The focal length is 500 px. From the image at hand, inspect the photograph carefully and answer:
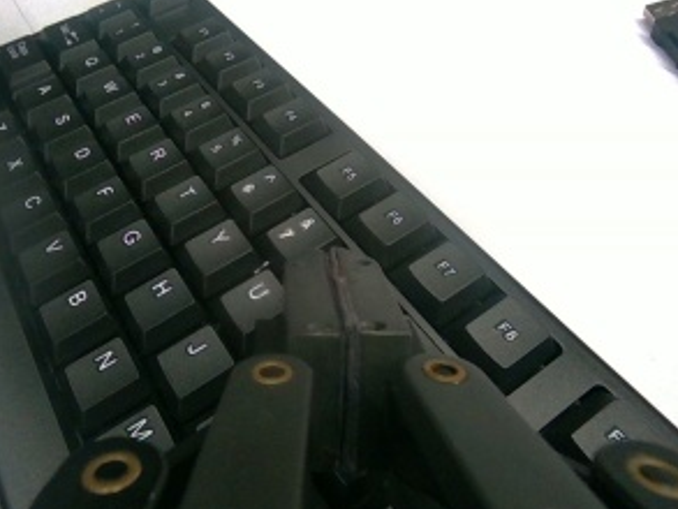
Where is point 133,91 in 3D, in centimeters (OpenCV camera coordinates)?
(-6.8, -5.4, 15.9)

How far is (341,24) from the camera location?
0.216 metres

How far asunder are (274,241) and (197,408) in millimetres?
44

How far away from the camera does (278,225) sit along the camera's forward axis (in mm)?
132

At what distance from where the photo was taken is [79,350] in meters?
0.110

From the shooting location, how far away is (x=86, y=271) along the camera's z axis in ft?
0.399

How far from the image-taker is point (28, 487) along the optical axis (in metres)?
0.094

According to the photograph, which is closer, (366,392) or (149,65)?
(366,392)

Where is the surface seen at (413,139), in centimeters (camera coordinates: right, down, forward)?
(2.5, -4.0, 17.9)

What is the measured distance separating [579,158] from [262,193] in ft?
0.360

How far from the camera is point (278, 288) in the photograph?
11.8 cm

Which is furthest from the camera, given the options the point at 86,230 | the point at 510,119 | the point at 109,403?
the point at 510,119

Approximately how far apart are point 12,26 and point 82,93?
96mm

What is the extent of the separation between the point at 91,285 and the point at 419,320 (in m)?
0.080

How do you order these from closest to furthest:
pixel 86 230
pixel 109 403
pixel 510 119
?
1. pixel 109 403
2. pixel 86 230
3. pixel 510 119

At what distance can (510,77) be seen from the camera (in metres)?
0.200

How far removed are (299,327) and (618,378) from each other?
0.242 ft

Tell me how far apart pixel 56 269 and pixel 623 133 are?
0.612 ft

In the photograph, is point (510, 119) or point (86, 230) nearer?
point (86, 230)

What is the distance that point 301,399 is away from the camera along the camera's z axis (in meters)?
0.064

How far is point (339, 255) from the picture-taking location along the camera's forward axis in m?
0.101

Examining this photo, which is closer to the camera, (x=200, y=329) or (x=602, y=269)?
(x=200, y=329)

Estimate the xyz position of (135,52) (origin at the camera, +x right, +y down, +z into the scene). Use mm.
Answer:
(-71, -71, 170)
